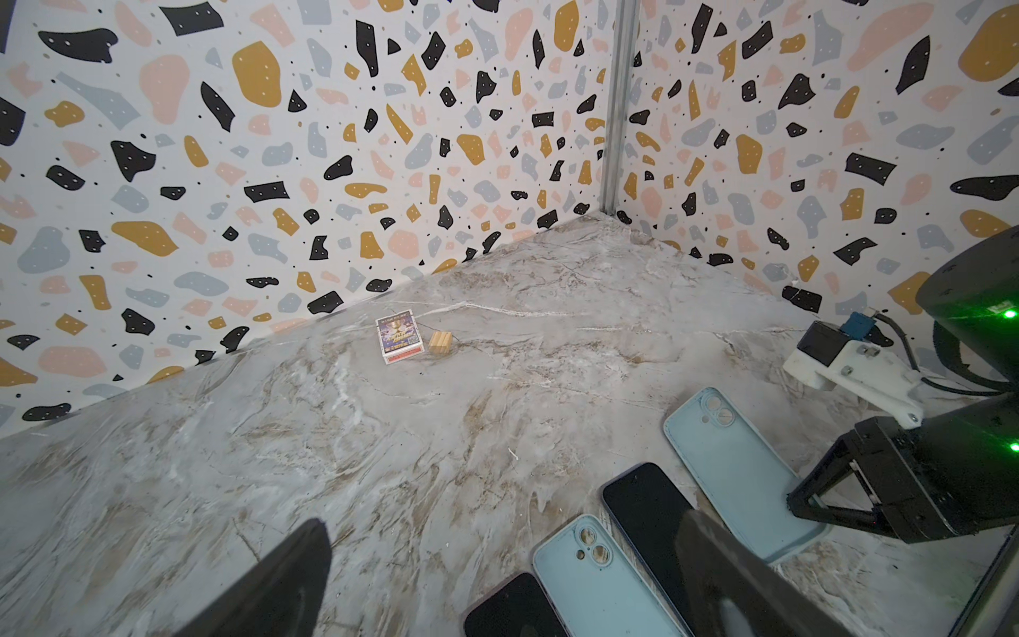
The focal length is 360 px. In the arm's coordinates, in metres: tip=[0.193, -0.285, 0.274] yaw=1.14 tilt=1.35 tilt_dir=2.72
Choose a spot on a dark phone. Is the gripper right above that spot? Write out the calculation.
Dark phone: pixel (515, 613)
Going straight down, the gripper lands: below the picture
Gap right in the picture ≈ 0.002 m
Gap up in the picture ≈ 0.051 m
Picture right, in the arm's axes = (cos(yaw), sin(yaw)) = (cos(1.14), sin(1.14)) = (0.418, 0.909)
Picture up, in the arm's axes = (-sin(yaw), cos(yaw)) = (-0.909, 0.418)
Move = gap right · picture right + gap up · picture up = 0.002 · (0.418, 0.909) + 0.051 · (-0.909, 0.418) = (-0.046, 0.023) m
Target = tip + move = (0.193, -0.285) + (-0.046, 0.023) = (0.147, -0.262) m
Length of the move = √((-0.046)² + 0.023²) = 0.051 m
Lined up (within 0.02 m)? 0.051 ≥ 0.02, so no
